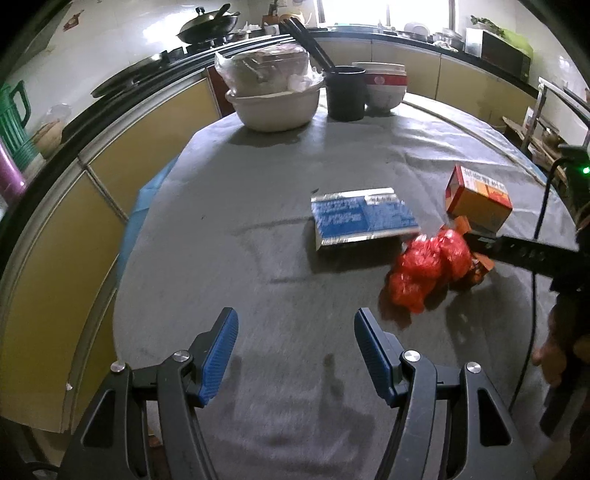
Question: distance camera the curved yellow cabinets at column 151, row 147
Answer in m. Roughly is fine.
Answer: 0.39 m or so.

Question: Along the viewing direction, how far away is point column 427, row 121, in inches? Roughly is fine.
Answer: Around 15 in.

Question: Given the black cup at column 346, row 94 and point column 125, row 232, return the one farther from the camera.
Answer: Farther: the black cup at column 346, row 94

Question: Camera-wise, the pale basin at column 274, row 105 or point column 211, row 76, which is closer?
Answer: Should be the pale basin at column 274, row 105.

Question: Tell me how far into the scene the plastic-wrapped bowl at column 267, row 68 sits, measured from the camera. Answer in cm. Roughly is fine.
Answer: Estimated at 26 cm.

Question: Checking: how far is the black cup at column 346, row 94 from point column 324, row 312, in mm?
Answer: Somewhere around 376 mm.

